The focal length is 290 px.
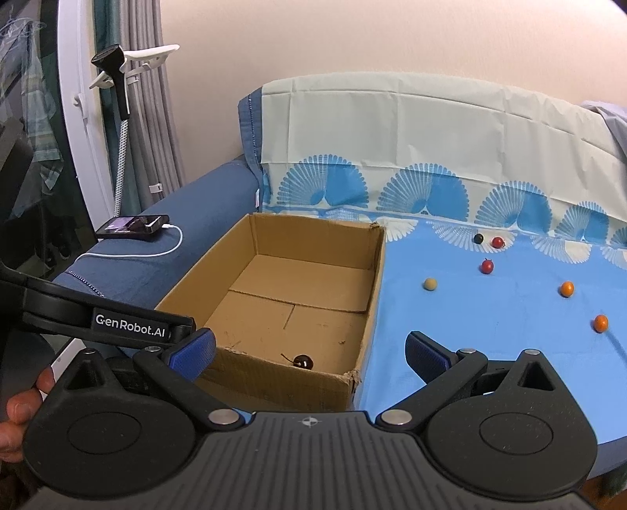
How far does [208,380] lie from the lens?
35.4 cm

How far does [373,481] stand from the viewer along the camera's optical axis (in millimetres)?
39

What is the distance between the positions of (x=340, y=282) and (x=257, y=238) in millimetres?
206

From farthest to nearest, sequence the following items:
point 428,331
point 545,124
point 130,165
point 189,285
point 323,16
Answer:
1. point 130,165
2. point 323,16
3. point 545,124
4. point 428,331
5. point 189,285

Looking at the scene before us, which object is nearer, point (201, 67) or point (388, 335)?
point (388, 335)

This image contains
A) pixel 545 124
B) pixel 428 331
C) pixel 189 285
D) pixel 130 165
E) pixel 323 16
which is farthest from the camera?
pixel 130 165

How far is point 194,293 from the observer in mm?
444

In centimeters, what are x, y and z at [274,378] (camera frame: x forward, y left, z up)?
(30.4, 4.1, -12.6)

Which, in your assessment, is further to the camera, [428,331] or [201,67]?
[201,67]

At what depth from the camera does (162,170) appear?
1.035m

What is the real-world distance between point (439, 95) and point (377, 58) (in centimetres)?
25.9

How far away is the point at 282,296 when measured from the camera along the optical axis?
53.9 centimetres

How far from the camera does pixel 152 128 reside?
92.9 centimetres

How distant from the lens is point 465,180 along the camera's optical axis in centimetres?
72.8

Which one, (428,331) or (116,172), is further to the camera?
(116,172)

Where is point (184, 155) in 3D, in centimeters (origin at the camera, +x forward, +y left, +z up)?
(114.3, 55.6, 47.1)

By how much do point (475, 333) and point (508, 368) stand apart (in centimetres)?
45.0

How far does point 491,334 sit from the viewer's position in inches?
17.53

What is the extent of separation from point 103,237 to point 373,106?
74.2 centimetres

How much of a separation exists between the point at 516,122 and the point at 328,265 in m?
0.687

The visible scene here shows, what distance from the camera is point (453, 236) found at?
2.373 ft

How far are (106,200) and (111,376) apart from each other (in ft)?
4.282

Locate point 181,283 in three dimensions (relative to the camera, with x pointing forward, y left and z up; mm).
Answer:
(412, 196, -31)
